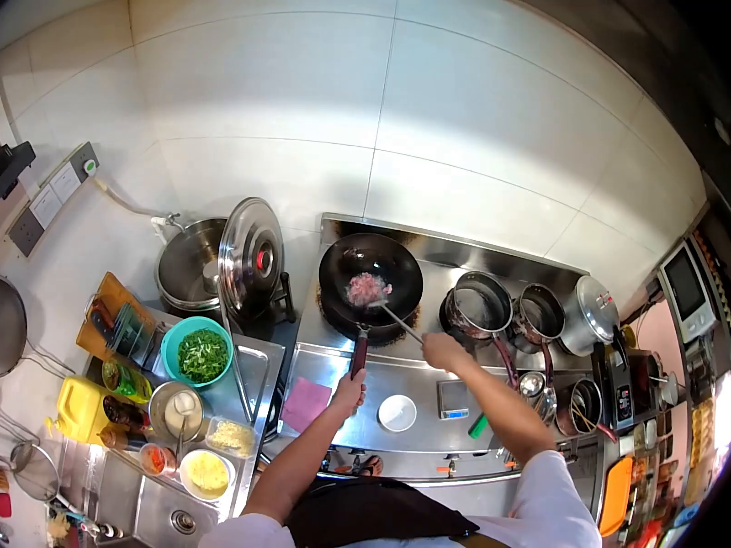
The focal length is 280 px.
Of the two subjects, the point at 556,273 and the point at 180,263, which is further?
the point at 556,273

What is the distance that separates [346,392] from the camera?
58.4 centimetres

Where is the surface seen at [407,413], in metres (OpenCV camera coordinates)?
(0.136, 0.420, 0.772)

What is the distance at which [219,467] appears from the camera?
1.867 ft

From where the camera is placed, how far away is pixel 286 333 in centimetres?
158.4

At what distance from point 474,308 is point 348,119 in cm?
79.3

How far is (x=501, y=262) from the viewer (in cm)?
119.8

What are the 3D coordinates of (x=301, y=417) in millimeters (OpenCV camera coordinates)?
(-181, 425, 734)

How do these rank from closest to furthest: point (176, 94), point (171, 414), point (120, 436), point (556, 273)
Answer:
1. point (120, 436)
2. point (171, 414)
3. point (176, 94)
4. point (556, 273)

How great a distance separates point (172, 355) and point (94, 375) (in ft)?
1.70

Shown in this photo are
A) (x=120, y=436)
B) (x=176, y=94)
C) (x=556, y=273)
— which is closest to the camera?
(x=120, y=436)

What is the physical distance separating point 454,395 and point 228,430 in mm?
698

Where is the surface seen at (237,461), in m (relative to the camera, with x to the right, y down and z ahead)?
(-0.346, 0.532, 0.598)

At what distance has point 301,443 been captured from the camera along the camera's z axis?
0.45 m

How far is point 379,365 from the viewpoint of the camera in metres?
0.87

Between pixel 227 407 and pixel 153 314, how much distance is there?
1.338 feet

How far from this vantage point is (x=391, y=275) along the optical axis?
91.9 cm

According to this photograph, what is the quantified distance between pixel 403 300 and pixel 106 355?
89.7 centimetres

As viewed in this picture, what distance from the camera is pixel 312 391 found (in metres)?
0.77

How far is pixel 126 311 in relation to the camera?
0.55 meters

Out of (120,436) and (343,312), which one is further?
(343,312)

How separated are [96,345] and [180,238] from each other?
1.790ft

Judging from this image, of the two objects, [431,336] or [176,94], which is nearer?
[431,336]
